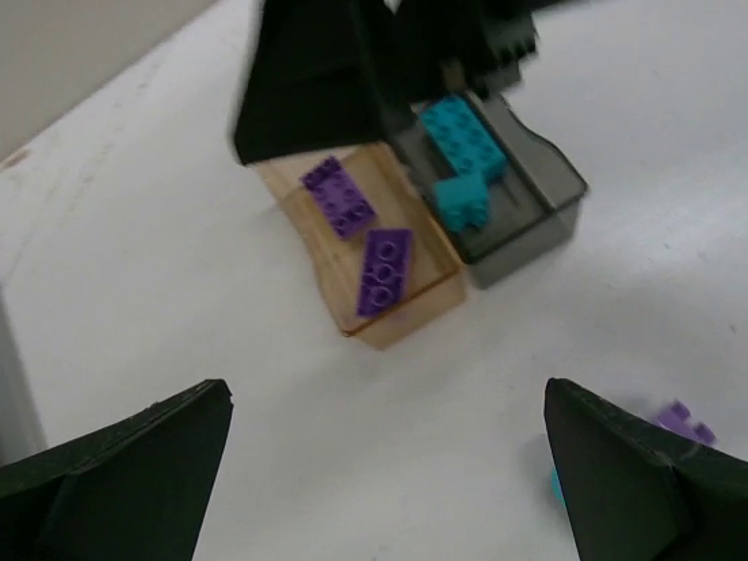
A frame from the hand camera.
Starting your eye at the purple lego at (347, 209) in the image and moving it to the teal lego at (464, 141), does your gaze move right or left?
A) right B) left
A

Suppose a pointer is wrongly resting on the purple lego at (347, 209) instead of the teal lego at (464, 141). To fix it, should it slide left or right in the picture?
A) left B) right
B

